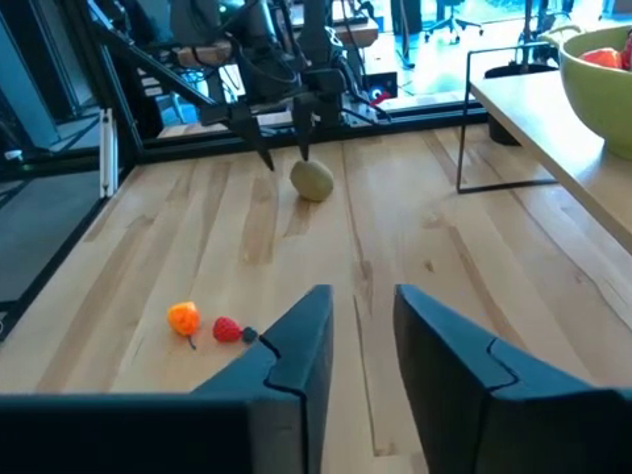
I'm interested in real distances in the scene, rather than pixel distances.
The distance from pixel (129, 119) to pixel (605, 381) is 766 millimeters.
Checking pixel (441, 390) against pixel (432, 121), the one with less depth is pixel (441, 390).
Measured point to point, pixel (307, 428) and pixel (216, 291) are 425 millimeters apart.
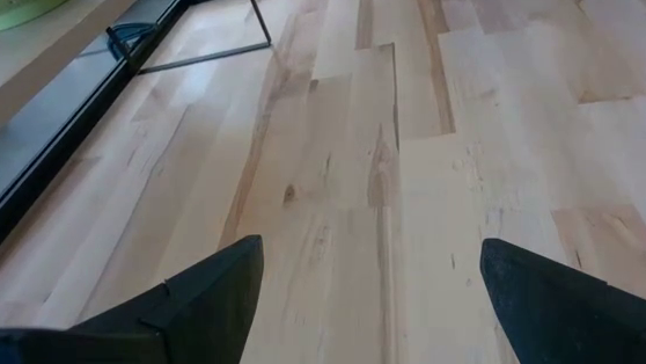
The distance from pixel (230, 107) to pixel (482, 328) is 311 millimeters.
Checking pixel (404, 357) against pixel (640, 33), the one with less depth is pixel (404, 357).
Measured point to point, pixel (404, 357) and pixel (182, 94) are 379 millimeters apart.
